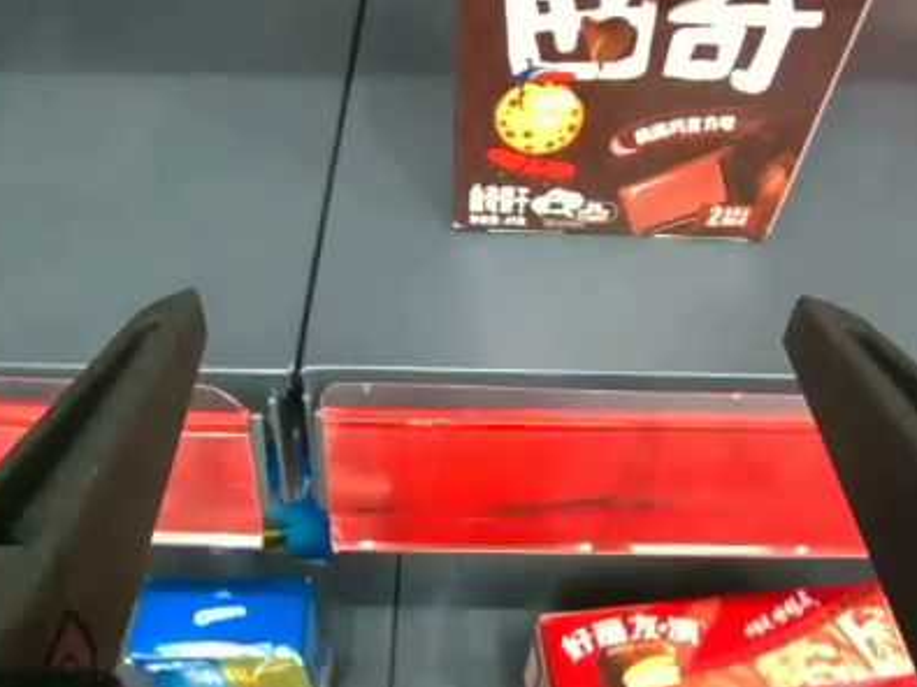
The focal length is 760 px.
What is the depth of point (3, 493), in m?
0.08
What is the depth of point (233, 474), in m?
0.22
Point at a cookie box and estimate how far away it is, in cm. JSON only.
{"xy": [753, 664], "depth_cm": 48.2}
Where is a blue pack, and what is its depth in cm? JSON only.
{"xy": [230, 653], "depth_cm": 48.0}
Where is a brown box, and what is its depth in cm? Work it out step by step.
Location: (653, 40)
Edge pixels: (459, 77), (833, 81)
Apparent size = sqrt((833 - 459)^2 + (81 - 77)^2) = 374 px
True size ≈ 10.6 cm
Distance = focal length * true size / apparent size = 760 * 10.6 / 374 = 21.5 cm
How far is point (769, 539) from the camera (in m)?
0.23
